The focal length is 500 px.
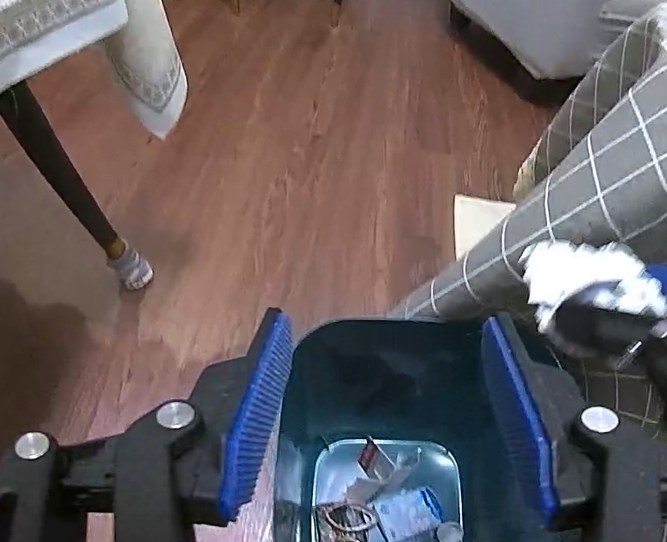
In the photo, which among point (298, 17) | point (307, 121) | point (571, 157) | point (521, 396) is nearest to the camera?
point (521, 396)

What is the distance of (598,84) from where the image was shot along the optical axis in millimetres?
386

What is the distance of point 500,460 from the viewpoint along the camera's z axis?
1.606ft

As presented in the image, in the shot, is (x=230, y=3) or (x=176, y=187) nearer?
(x=176, y=187)

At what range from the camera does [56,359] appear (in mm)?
641

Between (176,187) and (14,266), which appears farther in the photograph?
(176,187)

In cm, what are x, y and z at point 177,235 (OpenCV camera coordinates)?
(-25.9, -5.3, 79.1)

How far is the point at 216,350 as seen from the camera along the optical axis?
2.238 feet

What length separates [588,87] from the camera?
401 millimetres

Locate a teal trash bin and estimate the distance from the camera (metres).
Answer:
[339,388], 0.502 metres

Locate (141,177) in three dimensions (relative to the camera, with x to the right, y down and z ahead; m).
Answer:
(-0.360, -0.163, 0.859)

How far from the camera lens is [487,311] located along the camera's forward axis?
36.7 cm

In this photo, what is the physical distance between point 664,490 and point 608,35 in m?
1.151

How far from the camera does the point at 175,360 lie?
0.666 m

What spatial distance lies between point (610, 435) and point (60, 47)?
0.410m

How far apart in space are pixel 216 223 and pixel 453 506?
565 millimetres

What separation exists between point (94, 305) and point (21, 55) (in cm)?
47.8

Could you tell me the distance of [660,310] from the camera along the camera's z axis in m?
0.169
